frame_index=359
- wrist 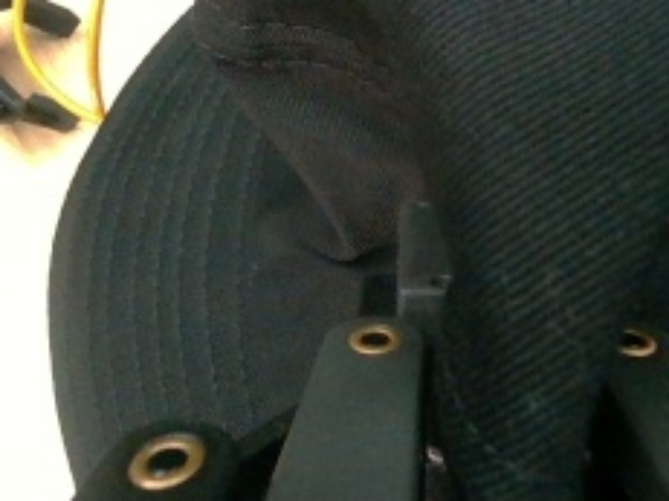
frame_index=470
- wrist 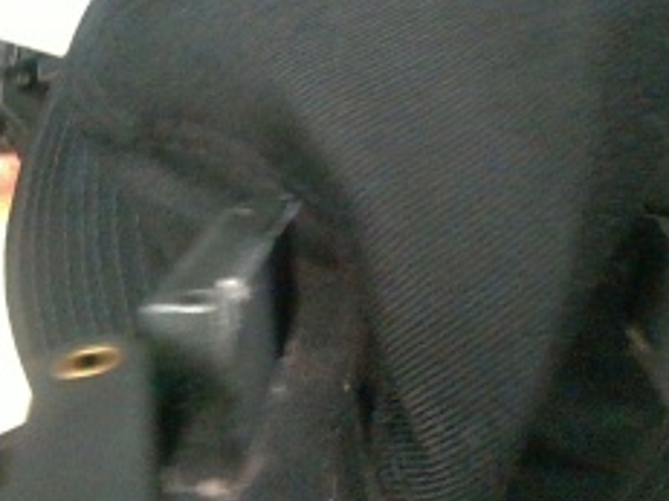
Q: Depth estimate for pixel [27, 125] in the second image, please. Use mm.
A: 302mm
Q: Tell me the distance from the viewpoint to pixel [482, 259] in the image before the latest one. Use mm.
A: 68mm
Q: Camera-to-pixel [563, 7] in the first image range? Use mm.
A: 67mm
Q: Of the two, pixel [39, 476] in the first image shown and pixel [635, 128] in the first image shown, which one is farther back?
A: Pixel [39, 476] in the first image shown
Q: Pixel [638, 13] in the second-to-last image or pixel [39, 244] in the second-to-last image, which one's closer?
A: Pixel [638, 13] in the second-to-last image
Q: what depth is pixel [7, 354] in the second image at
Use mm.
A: 372mm
